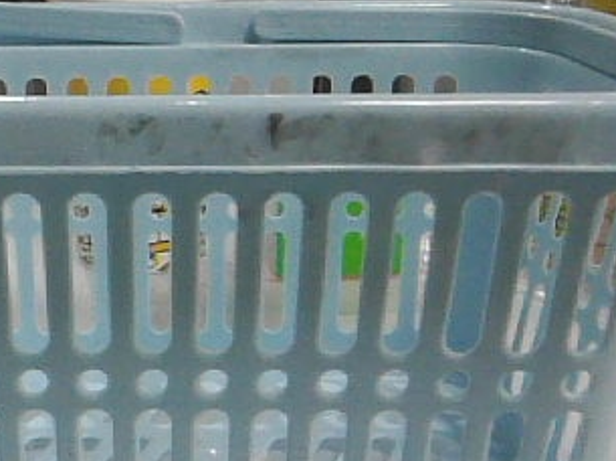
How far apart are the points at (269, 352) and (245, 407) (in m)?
0.021
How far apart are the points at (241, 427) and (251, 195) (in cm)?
7.9
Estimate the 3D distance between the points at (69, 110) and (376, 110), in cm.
7.9
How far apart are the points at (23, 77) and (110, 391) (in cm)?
20.8
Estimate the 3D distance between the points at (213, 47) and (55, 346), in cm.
21.6
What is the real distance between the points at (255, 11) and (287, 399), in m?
0.226
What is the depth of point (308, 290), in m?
0.298
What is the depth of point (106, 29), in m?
0.461
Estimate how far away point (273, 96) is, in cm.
25.6
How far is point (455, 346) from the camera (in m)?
0.307
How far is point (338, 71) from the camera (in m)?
0.462
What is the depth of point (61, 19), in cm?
45.9
